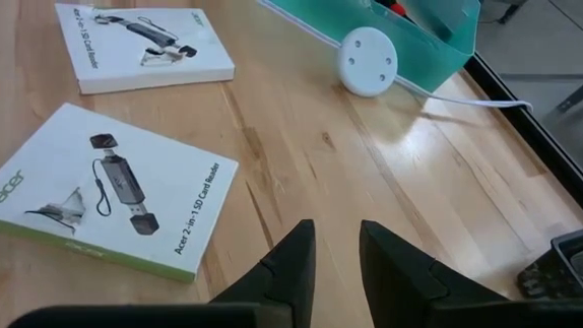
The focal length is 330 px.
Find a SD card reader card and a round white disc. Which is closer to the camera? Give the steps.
SD card reader card: at (112, 193), depth ≈ 18.7 cm
Round white disc: at (367, 61), depth ≈ 33.3 cm
Comparison: 18.7 < 33.3
Answer: SD card reader card
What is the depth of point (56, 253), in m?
0.175
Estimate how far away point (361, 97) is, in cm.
34.4
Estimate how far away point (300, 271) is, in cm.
7.0
